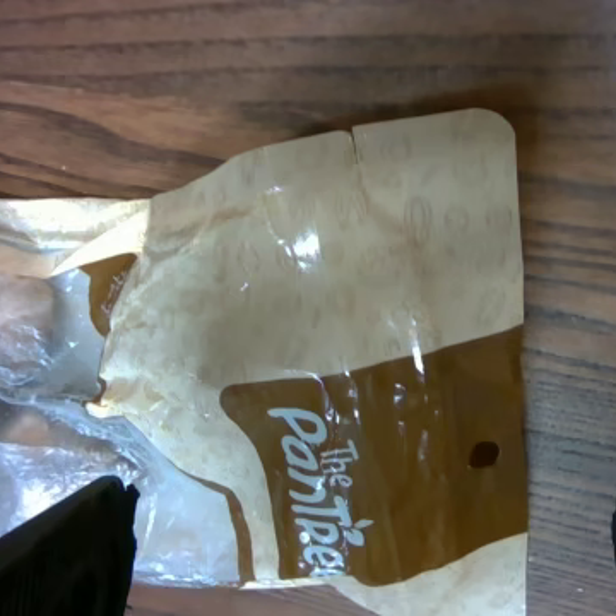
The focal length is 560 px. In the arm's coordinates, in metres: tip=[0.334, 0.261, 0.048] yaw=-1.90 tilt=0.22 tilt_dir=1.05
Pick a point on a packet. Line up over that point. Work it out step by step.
Packet: pixel (312, 373)
Spot straight below the gripper: (413, 429)
Gap right in the image: about -0.020 m
Gap up in the image: about 0.013 m
Image right, in the arm's axes = (cos(yaw), sin(yaw)) = (cos(-1.90), sin(-1.90)) = (-0.323, -0.946)
Image up, in the arm's axes = (-sin(yaw), cos(yaw)) = (0.946, -0.323)
Move = gap right * image right + gap up * image up = -0.020 * (-0.323, -0.946) + 0.013 * (0.946, -0.323) = (0.019, 0.015) m
Target = tip + move = (0.334, 0.261) + (0.019, 0.015) = (0.353, 0.276) m
Distance to move = sqrt(0.019^2 + 0.015^2) = 0.024 m
Already lined up (within 0.02 m)? 0.024 >= 0.02, so no
